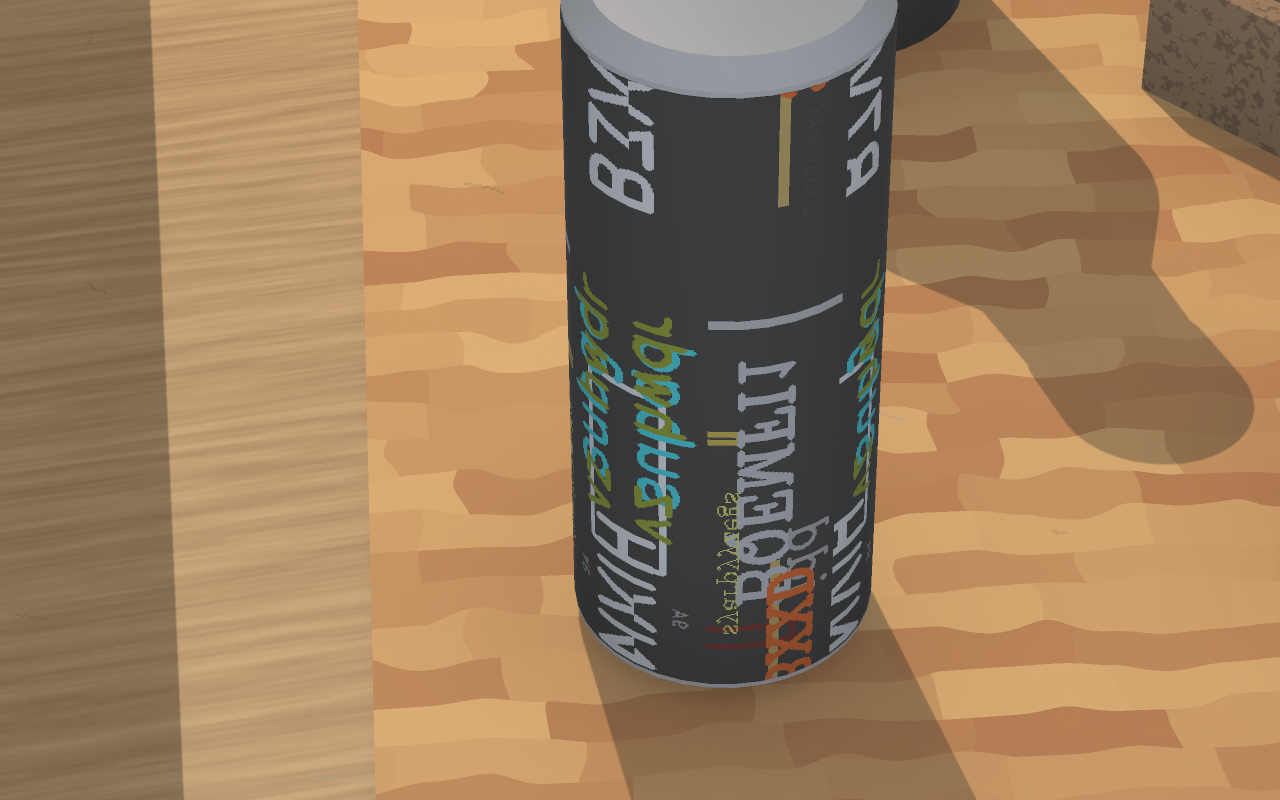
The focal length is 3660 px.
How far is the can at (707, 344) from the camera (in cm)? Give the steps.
Physical size ≈ 5.2 cm
Edge pixels: (568, 344), (881, 344)
Size in pixels = 881 − 568 = 313 px
Distance = focal length × physical size ÷ size in pixels = 3660 × 5.2 ÷ 313 = 60.8 cm
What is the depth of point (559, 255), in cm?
73.7
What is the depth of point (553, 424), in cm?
69.6
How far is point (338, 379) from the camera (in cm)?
70.8
